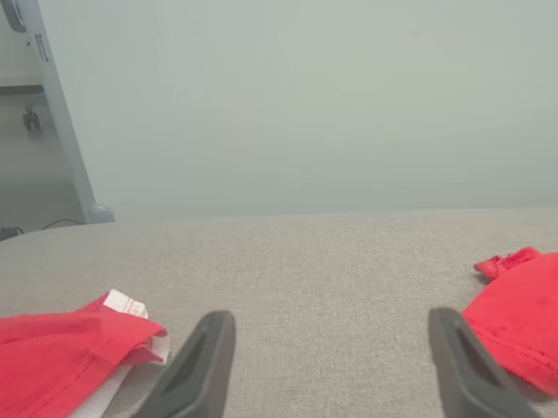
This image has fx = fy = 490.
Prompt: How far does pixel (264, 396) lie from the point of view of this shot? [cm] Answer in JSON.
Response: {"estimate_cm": 27.5}

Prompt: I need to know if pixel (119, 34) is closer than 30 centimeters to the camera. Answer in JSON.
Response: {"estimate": false}

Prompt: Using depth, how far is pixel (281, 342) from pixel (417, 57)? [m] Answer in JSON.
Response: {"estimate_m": 0.543}

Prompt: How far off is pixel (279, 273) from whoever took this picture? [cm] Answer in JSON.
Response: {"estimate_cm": 39.4}

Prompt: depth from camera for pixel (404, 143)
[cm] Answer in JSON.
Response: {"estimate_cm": 77.6}

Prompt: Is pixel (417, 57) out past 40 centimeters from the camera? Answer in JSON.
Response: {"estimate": true}

